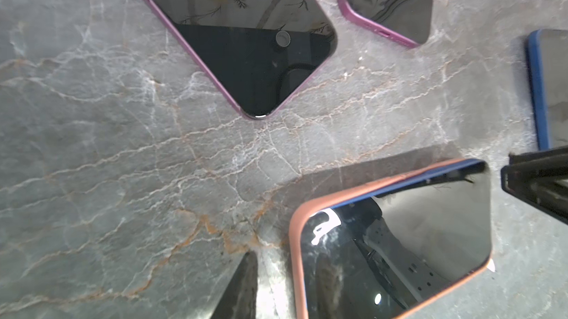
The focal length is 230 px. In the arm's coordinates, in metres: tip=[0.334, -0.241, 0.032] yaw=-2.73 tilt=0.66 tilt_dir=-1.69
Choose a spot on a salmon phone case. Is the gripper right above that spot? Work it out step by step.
Salmon phone case: at (295, 249)
Where the gripper would land: (265, 243)
Error right in the image ≈ 0.012 m
Error up in the image ≈ -0.001 m
Image right, in the arm's axes = (cos(yaw), sin(yaw)) = (cos(-2.73), sin(-2.73)) = (-0.916, -0.400)
Image up, in the arm's axes = (-sin(yaw), cos(yaw)) = (0.400, -0.916)
Move = error right * image right + error up * image up = 0.012 * (-0.916, -0.400) + (-0.001) * (0.400, -0.916) = (-0.011, -0.004) m
Target = tip + move = (0.334, -0.241) + (-0.011, -0.004) = (0.323, -0.245) m
Distance to move = sqrt((-0.011)^2 + (-0.004)^2) = 0.012 m
Lined up (within 0.02 m)? 0.012 < 0.02, so yes
